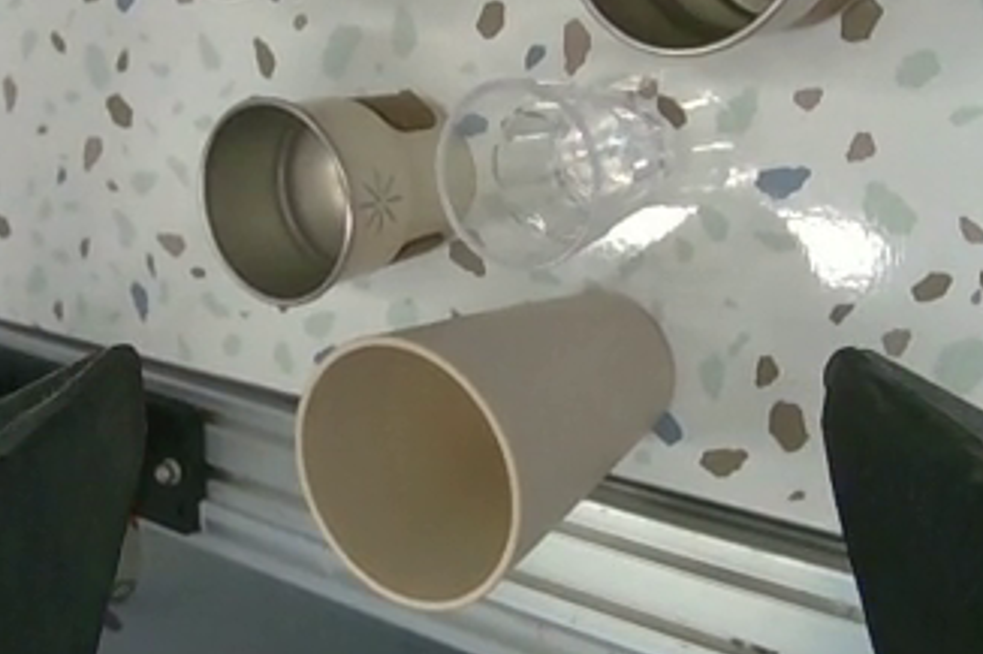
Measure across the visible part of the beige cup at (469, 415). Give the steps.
Actual size ≈ 13.0 cm
Opposite edges: (336, 549), (592, 293)
Size in pixels = √((592 − 336)² + (549 − 293)²) = 362 px
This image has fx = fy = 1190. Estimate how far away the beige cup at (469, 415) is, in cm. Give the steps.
Distance = focal length × actual size ÷ size in pixels = 1190 × 13.0 ÷ 362 = 42.7 cm
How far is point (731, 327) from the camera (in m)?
0.432
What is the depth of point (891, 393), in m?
0.125
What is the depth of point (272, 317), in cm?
56.9
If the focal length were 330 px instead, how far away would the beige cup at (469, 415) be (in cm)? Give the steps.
Distance = focal length × actual size ÷ size in pixels = 330 × 13.0 ÷ 362 = 11.9 cm
